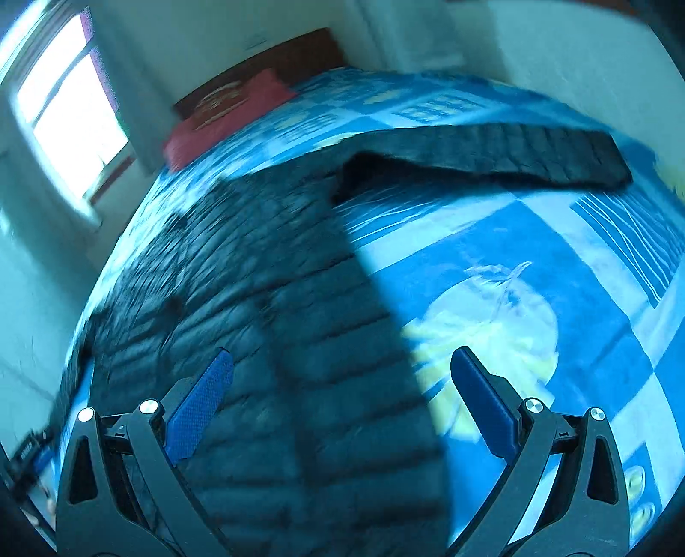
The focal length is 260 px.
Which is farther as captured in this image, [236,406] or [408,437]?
[236,406]

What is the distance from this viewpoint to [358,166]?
29.5 centimetres

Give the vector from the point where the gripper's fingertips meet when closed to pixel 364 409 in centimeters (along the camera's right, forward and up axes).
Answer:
(1.2, 2.4, -4.7)

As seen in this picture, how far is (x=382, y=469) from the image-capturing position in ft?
0.407

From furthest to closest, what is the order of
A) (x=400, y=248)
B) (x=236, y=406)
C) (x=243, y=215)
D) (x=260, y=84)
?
(x=260, y=84) > (x=243, y=215) > (x=400, y=248) > (x=236, y=406)

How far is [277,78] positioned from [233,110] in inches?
14.07

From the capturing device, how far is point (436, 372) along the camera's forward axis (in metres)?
0.155

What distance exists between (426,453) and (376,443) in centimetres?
3.1

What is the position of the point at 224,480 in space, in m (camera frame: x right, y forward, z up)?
(-0.089, 0.139, -0.152)

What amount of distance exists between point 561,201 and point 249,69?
1811 millimetres

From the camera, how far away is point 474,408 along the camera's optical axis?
0.271 ft

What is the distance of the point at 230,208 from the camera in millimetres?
406

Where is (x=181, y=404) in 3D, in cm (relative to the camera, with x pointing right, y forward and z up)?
(-5.2, 6.6, -4.1)

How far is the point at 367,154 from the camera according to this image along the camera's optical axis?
273 millimetres

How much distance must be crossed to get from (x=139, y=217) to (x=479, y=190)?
1198 mm

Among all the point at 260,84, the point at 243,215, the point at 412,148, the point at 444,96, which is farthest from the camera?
the point at 260,84

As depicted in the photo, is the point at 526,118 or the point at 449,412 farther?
the point at 526,118

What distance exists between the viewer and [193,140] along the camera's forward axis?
3.669ft

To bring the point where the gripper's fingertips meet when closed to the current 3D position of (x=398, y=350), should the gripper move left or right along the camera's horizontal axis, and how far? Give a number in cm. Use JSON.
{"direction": "right", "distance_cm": 3.7}

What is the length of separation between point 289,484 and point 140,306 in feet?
1.285

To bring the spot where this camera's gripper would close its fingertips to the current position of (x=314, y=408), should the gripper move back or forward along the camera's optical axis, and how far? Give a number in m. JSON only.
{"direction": "forward", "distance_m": 0.034}

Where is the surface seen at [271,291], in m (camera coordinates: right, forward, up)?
(-0.070, 0.250, -0.013)

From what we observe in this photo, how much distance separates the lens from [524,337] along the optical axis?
0.470 ft

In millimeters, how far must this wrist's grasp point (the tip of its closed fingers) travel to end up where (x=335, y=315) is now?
79

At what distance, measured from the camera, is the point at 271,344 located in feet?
0.688

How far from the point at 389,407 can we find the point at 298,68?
1.838 metres
